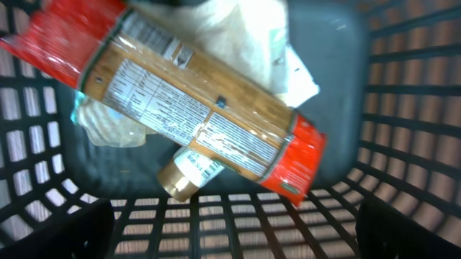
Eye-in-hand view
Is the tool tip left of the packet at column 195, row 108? no
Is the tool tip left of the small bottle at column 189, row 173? no
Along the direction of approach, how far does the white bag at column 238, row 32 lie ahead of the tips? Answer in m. 0.193
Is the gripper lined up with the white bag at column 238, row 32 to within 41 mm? no
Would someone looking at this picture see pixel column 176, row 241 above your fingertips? no
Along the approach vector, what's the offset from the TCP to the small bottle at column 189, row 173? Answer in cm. 12.5
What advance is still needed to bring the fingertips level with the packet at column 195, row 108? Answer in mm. 114
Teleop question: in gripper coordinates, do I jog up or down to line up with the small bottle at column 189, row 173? down
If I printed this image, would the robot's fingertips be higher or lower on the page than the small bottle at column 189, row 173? lower
